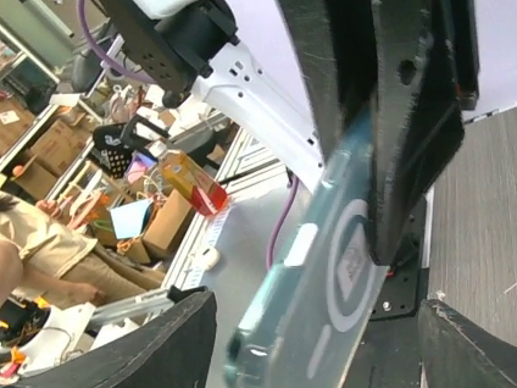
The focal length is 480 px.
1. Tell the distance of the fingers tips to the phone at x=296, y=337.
0.6 inches
